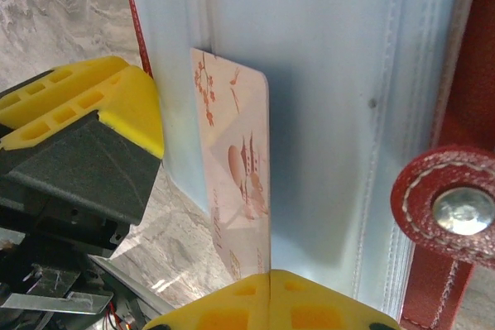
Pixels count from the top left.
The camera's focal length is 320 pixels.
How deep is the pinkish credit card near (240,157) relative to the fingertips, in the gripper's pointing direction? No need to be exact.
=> roughly 2 centimeters
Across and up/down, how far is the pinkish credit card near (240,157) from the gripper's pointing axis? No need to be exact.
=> left by 1 centimeter; up by 3 centimeters
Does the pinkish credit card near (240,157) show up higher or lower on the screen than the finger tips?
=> higher
